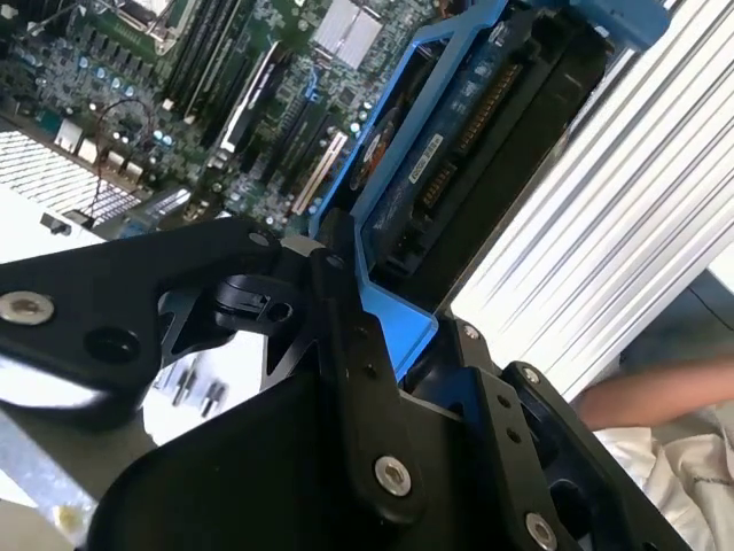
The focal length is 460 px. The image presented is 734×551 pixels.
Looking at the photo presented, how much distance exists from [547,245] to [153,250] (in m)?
0.456

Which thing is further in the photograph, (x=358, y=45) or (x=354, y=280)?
(x=358, y=45)

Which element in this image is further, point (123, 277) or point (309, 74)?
point (309, 74)

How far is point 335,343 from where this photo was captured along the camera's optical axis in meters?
0.085

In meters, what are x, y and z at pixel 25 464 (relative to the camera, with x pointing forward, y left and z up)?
(0.060, 0.046, -0.025)

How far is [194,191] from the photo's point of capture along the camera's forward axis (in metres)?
0.366

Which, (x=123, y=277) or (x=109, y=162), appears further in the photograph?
(x=109, y=162)

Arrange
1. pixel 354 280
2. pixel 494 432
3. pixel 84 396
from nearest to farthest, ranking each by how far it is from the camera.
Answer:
pixel 84 396, pixel 494 432, pixel 354 280

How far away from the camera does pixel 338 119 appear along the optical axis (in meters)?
0.406

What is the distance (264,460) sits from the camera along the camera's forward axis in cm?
6.7

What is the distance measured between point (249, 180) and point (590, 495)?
0.395 meters

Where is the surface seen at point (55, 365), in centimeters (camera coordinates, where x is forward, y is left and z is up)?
(6.0, 4.2, -1.2)

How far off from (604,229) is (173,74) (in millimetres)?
440

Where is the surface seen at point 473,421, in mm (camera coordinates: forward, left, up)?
(89, -21, -29)

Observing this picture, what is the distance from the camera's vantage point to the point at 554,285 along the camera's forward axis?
0.498 m

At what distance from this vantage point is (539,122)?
0.114 m

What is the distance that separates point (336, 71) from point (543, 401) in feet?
1.170

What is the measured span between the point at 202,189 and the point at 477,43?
30.9 centimetres

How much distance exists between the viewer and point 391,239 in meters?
0.126

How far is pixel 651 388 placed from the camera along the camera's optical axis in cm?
73.7

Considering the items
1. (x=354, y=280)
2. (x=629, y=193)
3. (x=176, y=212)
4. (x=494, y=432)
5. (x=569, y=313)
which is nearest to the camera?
(x=494, y=432)

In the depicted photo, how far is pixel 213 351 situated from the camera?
1.717 feet

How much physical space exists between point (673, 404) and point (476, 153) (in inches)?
32.09
